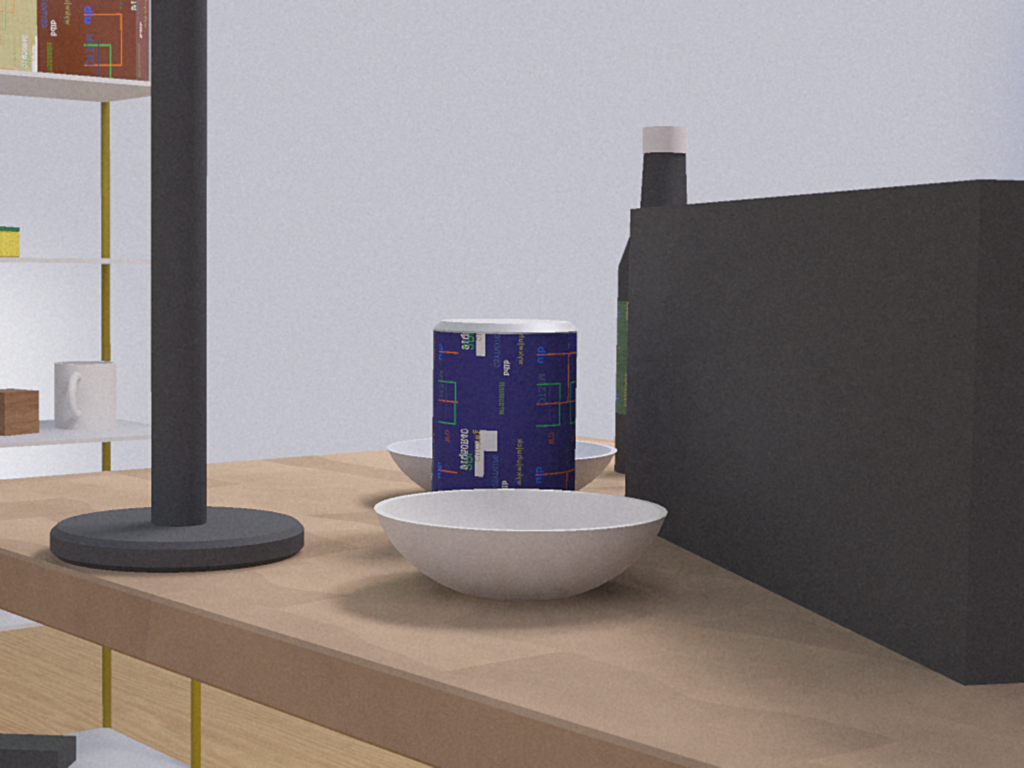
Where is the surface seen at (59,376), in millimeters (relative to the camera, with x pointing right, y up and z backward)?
(-551, 9, -2112)

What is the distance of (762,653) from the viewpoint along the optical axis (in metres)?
0.630

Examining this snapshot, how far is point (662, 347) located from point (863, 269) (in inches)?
9.36

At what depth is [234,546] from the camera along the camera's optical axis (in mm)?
780

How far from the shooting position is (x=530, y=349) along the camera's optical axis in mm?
856

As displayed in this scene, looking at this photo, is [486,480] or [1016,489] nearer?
[1016,489]

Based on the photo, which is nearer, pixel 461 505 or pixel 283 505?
pixel 461 505

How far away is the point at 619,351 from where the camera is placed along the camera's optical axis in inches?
45.67

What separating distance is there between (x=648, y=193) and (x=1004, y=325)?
58.7 centimetres

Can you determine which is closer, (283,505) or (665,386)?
(665,386)

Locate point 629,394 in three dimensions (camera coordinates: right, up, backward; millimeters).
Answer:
(64, -6, -943)

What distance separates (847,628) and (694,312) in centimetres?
21.6

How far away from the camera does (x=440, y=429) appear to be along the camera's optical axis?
0.876 m

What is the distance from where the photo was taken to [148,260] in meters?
2.046

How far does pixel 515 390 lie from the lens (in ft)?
2.809

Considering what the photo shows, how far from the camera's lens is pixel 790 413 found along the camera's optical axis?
28.67 inches

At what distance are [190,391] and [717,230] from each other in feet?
0.847

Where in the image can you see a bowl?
(520, 552)
